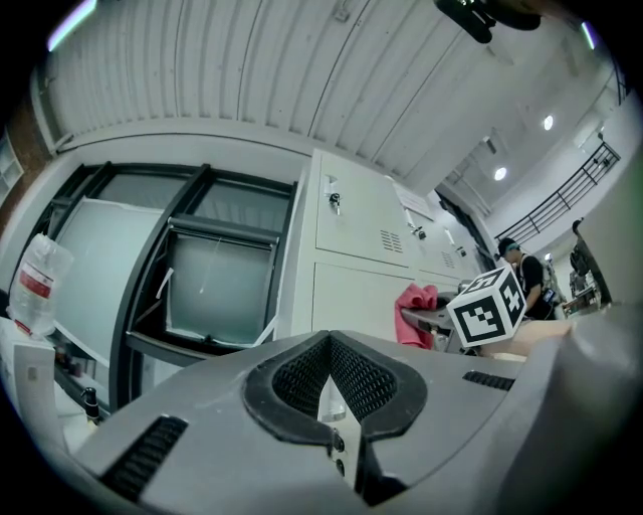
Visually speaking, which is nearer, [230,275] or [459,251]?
[459,251]

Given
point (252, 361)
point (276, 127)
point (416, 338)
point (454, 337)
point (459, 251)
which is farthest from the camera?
point (276, 127)

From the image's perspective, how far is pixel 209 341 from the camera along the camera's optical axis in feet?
2.862

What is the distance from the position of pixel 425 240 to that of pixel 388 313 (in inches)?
12.98

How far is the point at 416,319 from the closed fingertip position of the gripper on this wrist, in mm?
194

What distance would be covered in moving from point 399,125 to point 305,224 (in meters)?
1.653

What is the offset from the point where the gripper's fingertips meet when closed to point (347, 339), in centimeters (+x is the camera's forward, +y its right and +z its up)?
(-1.9, 0.6, -0.1)

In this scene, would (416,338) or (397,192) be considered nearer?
(416,338)

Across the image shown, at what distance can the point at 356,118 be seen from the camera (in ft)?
3.696

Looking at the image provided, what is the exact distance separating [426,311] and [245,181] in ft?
5.716

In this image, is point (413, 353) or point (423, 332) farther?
point (423, 332)

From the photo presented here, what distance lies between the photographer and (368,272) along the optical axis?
12.11 inches

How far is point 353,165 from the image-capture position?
54.2 cm

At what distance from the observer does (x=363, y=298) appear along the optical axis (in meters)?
0.274

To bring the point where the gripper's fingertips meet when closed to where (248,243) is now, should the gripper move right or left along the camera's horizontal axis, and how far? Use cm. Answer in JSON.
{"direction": "left", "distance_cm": 56.7}

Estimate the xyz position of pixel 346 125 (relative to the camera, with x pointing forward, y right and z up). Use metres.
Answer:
(1.194, 0.196, 1.252)

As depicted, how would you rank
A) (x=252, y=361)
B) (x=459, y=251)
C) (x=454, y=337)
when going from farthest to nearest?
(x=459, y=251)
(x=454, y=337)
(x=252, y=361)

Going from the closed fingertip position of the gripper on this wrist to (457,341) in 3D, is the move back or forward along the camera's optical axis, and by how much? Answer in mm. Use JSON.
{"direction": "forward", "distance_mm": 38}

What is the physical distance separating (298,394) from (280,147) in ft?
5.283

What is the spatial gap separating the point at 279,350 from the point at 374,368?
50 mm

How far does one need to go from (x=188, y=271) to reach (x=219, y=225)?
1.391 ft

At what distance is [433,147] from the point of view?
1235 millimetres

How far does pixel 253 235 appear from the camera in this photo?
1011 millimetres

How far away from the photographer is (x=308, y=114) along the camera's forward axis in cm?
110.5

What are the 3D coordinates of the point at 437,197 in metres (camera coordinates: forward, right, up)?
(2.214, 1.948, 1.011)

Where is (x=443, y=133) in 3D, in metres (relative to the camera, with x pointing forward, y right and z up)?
(1.096, 1.238, 1.287)

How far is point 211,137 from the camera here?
101.1 cm
